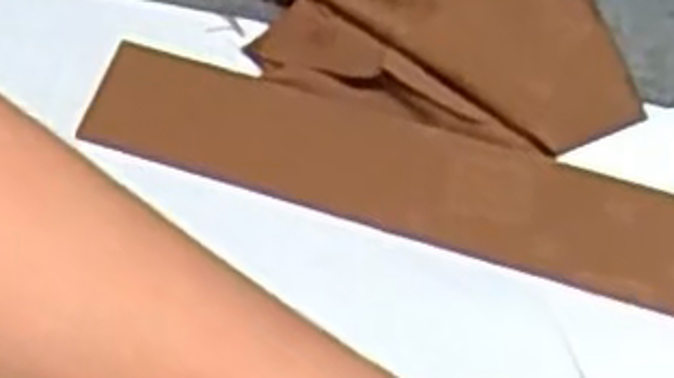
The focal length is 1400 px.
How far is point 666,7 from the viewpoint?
0.663 metres

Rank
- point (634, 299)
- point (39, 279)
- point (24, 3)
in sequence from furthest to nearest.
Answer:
point (24, 3), point (634, 299), point (39, 279)

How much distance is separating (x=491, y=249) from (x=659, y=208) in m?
0.075

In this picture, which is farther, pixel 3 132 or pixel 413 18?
pixel 413 18

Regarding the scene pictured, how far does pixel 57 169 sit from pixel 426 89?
1.023 feet

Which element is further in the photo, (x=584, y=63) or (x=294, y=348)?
(x=584, y=63)

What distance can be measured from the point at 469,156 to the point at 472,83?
0.036 metres

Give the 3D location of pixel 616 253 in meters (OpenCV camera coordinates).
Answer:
(0.118, 0.028, 0.608)

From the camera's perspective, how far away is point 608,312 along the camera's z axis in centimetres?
60.6

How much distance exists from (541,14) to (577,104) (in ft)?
0.153

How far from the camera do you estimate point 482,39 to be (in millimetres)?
647

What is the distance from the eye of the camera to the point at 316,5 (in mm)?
649

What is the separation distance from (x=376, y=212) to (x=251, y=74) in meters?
0.093

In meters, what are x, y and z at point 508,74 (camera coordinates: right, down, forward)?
(0.077, -0.052, 0.643)

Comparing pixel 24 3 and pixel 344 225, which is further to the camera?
pixel 24 3

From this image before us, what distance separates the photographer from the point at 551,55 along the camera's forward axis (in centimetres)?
64.8

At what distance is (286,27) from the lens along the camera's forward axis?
0.652m

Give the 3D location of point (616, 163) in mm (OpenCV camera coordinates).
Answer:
(123, -11, 630)

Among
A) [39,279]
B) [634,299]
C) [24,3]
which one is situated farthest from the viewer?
[24,3]

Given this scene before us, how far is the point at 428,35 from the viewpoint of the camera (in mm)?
645

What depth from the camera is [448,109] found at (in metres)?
0.638

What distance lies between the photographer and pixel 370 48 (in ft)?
2.118

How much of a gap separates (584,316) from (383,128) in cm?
12.1
